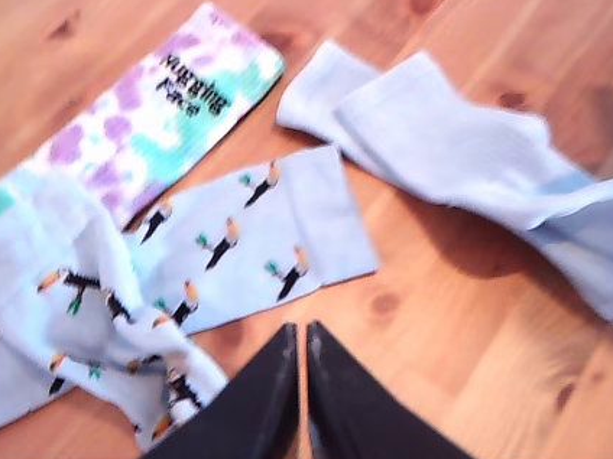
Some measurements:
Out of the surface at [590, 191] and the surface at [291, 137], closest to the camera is the surface at [590, 191].
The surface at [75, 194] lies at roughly 34.2cm from the camera.
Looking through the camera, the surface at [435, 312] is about 34.8cm away.
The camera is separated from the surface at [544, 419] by 33.0cm.
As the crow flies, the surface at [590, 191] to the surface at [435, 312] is 9.7cm.
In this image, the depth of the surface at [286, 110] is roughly 37.4cm.
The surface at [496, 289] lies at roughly 35.5cm from the camera.
